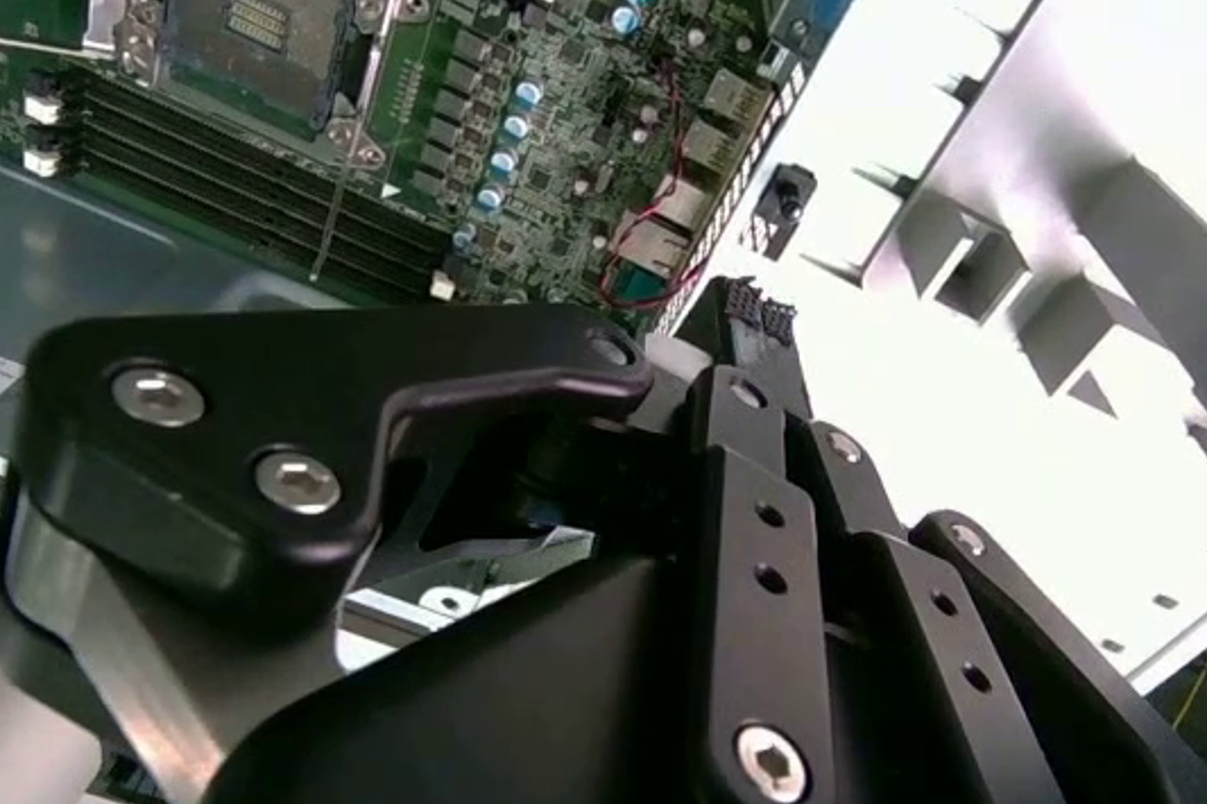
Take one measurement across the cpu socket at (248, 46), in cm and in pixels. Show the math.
Real size ≈ 6.5 cm
Opposite edges: (166, 46), (349, 46)
Size in the image = 349 − 166 = 183 px
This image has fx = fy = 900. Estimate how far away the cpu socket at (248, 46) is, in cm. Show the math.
Depth = focal length × real size / size in the image = 900 × 6.5 / 183 = 32.0 cm
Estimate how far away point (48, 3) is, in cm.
30.3
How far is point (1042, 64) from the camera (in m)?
0.312
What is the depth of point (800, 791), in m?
0.069
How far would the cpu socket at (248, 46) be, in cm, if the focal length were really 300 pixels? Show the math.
Depth = focal length × real size / size in the image = 300 × 6.5 / 183 = 10.7 cm
